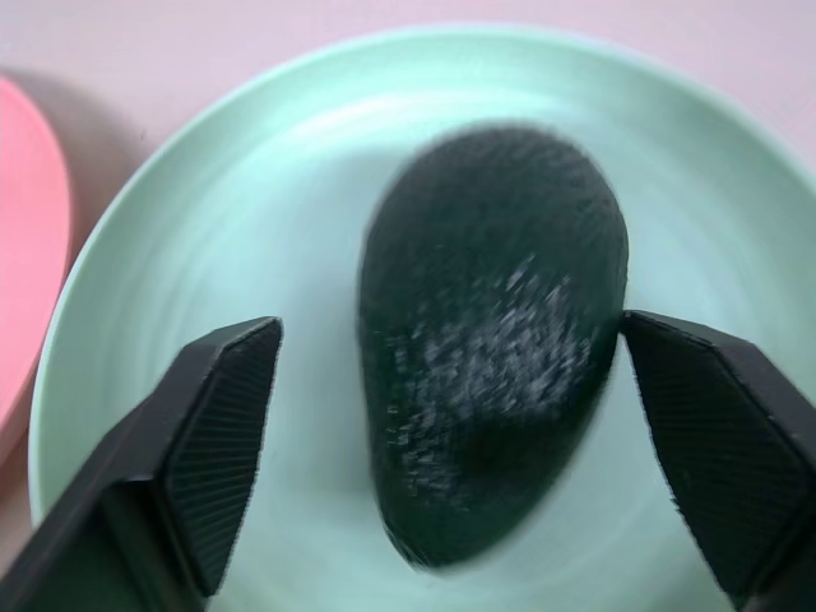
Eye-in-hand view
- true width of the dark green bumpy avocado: 46 mm
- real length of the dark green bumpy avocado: 83 mm
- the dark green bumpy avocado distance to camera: 84 mm
